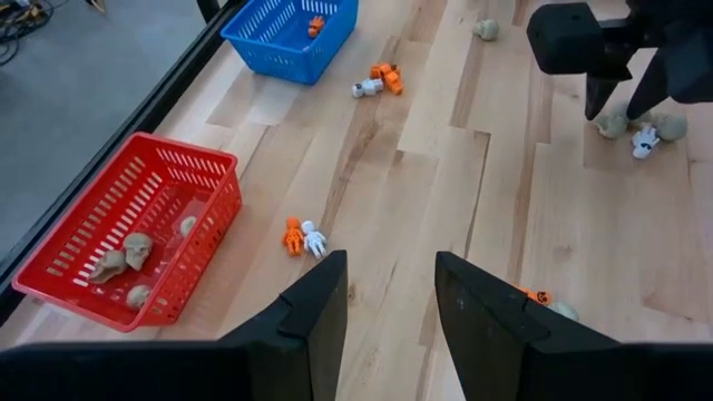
- How far away from the viewer does the spot at pixel [233, 100] sit? Reply in plain English.
- In this image, the depth of the spot at pixel [233, 100] is roughly 42.1 cm.
- how far apart the spot at pixel [358, 61] and the spot at pixel [573, 148]
Reply in plain English.
- In the real scene, the spot at pixel [358, 61] and the spot at pixel [573, 148] are separated by 25.6 cm, point to point.
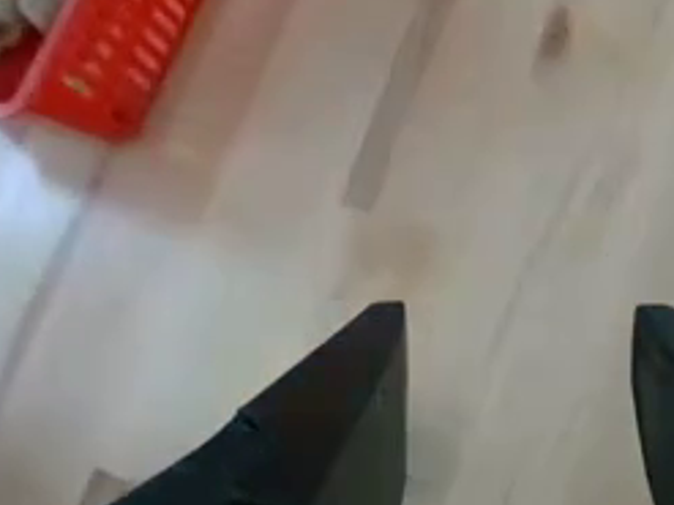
- How far away from the viewer does the spot at pixel [257, 36] sit? Reply in plain English.
- In this image, the depth of the spot at pixel [257, 36] is roughly 30.0 cm.
- how far apart the spot at pixel [216, 484] and the spot at pixel [506, 28]
Reply in plain English.
- In the real scene, the spot at pixel [216, 484] and the spot at pixel [506, 28] are separated by 22.1 cm, point to point.
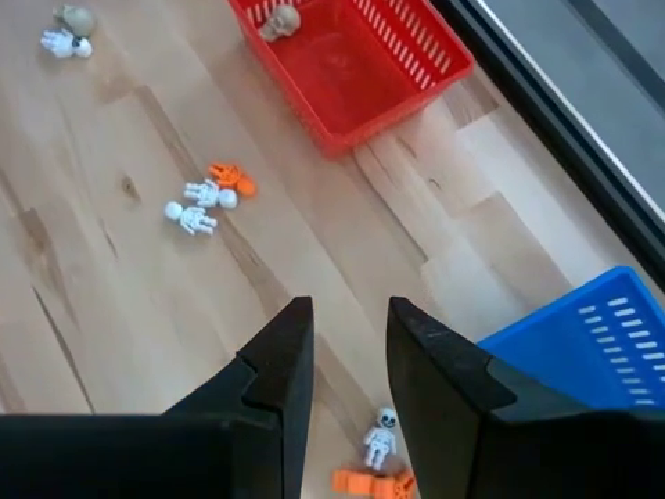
- How far away from the viewer does the spot at pixel [287, 365] sit? Reply in plain English.
- In this image, the depth of the spot at pixel [287, 365] is roughly 7.1 cm.
- how far apart the spot at pixel [42, 79] and the spot at pixel [531, 207]
Reply in plain English.
- In the real scene, the spot at pixel [42, 79] and the spot at pixel [531, 207] are separated by 37.0 cm, point to point.
